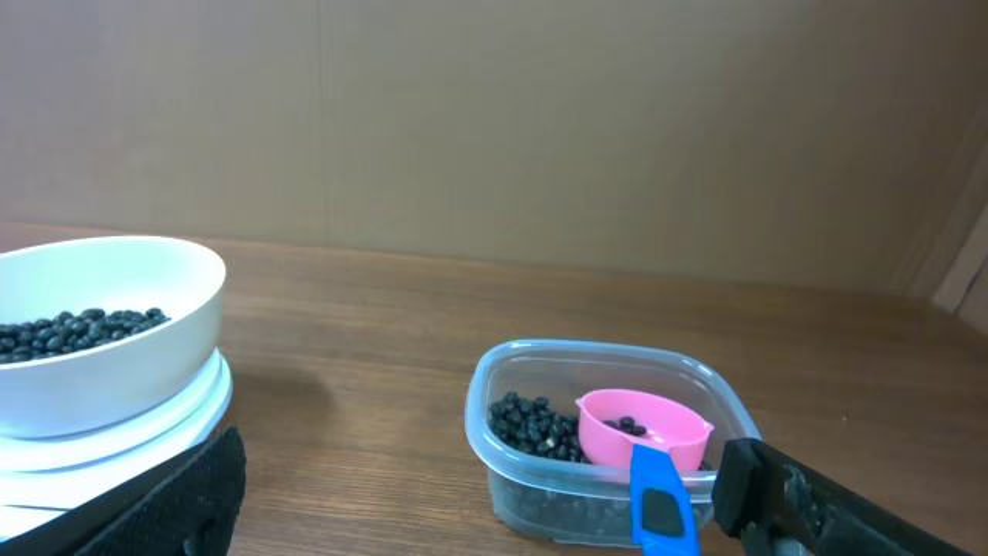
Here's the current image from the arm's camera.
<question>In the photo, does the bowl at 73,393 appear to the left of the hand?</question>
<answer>Yes.</answer>
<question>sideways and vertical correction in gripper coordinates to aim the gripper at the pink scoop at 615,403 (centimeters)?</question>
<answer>Move the gripper 8.1 cm to the right and 13.9 cm down.</answer>
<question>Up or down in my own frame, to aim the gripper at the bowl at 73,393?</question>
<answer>In the tool frame, the vertical direction toward the bowl at 73,393 is down.</answer>
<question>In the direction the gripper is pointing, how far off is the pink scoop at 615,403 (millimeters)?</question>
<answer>191 mm more.</answer>
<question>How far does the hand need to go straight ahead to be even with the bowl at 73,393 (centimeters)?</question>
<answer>About 13.1 cm.</answer>
